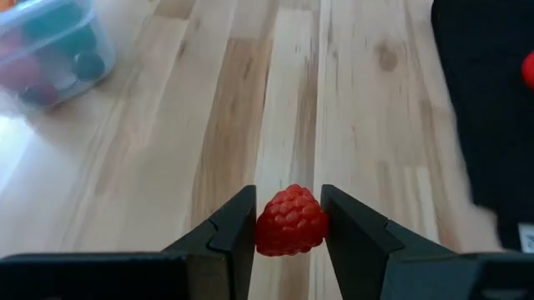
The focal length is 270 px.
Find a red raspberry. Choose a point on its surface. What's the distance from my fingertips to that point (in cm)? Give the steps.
Where the fingertips would meet: pixel (293, 199), depth ~ 11.0 cm
Red raspberry: pixel (292, 224), depth ~ 9.2 cm
Forward = object depth - fingertip depth = 9.2 - 11.0 = -1.8 cm
Right of the fingertips ~ -0.2 cm
Down from the fingertips ~ 0.5 cm
Straight-line distance = sqrt(forward**2 + right**2 + down**2) = sqrt((-1.8)**2 + (-0.2)**2 + 0.5**2) = 1.9 cm
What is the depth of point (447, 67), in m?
0.25
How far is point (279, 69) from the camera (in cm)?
24.7
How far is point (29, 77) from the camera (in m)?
0.19
